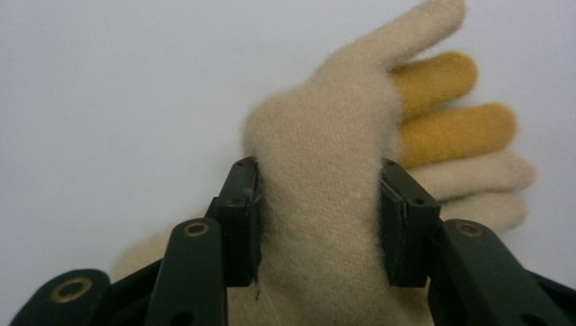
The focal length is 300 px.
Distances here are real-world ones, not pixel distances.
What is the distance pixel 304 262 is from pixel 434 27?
88mm

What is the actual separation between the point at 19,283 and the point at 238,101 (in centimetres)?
12.2

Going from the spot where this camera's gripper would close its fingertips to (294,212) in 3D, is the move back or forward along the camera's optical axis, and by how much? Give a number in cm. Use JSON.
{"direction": "back", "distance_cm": 3.4}

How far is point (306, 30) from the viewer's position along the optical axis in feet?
0.591

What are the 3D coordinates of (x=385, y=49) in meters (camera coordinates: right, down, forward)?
(0.033, -0.038, 0.099)

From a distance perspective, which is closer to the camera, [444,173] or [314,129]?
[314,129]

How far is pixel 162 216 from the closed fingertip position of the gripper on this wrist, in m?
0.068

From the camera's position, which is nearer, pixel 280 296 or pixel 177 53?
pixel 280 296

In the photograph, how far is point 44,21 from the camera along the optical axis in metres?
0.193

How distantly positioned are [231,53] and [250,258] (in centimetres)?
13.7

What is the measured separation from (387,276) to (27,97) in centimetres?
20.3

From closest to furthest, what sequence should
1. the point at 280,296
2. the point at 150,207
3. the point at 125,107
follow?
the point at 280,296 < the point at 150,207 < the point at 125,107

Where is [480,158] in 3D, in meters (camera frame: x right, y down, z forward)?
(0.073, -0.002, 0.111)

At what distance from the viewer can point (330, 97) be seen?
89mm

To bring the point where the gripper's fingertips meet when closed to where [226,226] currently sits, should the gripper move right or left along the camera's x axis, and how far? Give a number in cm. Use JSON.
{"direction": "left", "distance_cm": 2.3}

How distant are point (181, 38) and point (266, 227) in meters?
0.150

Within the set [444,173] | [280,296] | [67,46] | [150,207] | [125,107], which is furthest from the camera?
[67,46]

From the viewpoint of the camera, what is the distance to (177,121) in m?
0.153

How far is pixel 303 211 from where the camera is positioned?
0.078m

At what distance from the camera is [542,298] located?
0.048 m

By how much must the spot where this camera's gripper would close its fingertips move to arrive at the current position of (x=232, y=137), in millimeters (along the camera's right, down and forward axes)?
(-36, -19, 35)

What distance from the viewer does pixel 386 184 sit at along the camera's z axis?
0.080m

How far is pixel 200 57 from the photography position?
0.567 ft

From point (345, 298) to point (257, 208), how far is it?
3.1 cm

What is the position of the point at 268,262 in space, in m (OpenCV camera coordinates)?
(-0.005, 0.027, 0.079)

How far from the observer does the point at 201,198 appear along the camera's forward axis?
0.435 feet
